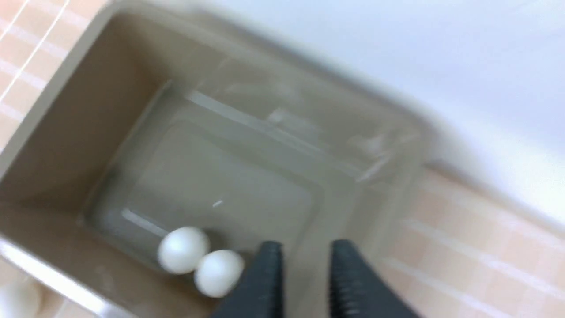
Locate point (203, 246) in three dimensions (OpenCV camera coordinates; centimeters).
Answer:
(-7.9, 7.2, 36.0)

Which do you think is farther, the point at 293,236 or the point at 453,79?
the point at 293,236

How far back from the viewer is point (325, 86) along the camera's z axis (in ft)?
1.007

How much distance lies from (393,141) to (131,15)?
0.241m

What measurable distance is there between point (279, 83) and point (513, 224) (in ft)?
0.813

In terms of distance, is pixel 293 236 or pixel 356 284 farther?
pixel 293 236

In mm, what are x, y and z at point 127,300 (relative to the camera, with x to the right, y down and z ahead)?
(-121, 99, 296)

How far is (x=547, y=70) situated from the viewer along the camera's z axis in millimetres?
206

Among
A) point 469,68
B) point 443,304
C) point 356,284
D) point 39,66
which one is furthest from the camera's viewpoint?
point 39,66

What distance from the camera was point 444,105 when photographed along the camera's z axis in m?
0.292

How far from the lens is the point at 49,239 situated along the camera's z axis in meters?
0.327

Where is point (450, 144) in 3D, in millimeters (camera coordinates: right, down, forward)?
(135, -18, 341)

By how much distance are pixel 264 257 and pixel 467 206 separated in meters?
0.319

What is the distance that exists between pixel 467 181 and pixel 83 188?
0.363 metres

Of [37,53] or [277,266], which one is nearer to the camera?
[277,266]

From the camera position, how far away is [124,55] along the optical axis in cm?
35.9

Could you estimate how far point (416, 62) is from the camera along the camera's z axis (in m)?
0.261

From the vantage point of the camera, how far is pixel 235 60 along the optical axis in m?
0.326

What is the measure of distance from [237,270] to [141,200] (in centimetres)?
12.6

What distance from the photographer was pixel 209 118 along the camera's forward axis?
0.407 meters

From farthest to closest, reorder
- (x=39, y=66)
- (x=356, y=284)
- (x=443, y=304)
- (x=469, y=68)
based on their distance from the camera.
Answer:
(x=39, y=66) → (x=443, y=304) → (x=469, y=68) → (x=356, y=284)

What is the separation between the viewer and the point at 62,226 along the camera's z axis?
14.22 inches

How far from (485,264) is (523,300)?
0.141 feet
